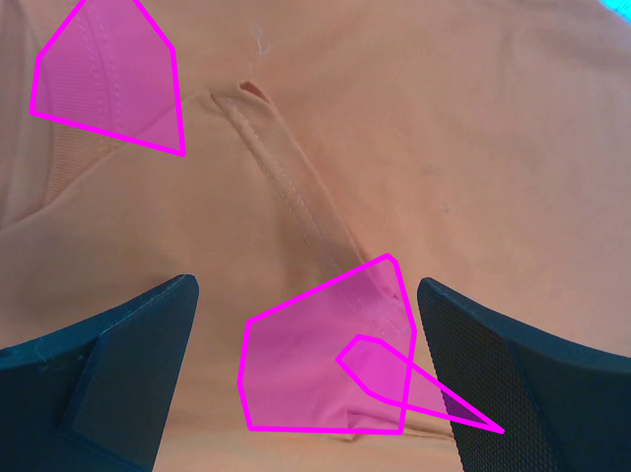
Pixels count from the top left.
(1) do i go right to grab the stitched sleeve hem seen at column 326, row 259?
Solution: Yes
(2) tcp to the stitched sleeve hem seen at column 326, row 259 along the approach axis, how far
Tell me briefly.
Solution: Looks like 33 millimetres.
